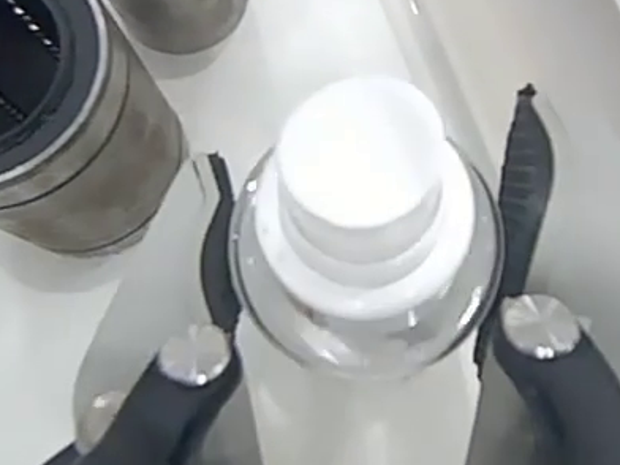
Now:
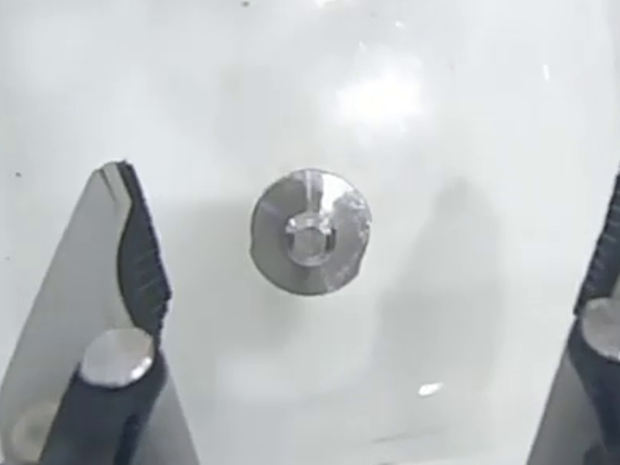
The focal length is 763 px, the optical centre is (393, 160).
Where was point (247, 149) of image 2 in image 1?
hidden
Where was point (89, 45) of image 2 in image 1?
out of view
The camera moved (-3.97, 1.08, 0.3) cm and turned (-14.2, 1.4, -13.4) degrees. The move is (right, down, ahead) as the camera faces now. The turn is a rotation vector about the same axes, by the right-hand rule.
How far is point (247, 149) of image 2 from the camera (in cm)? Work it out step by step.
Same point in image 1: hidden, so can't triangulate
Depth by eye: about 19.2 cm
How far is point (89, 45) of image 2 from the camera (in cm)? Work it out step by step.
Same point in image 1: out of view, so can't triangulate
Depth by eye: about 18.9 cm
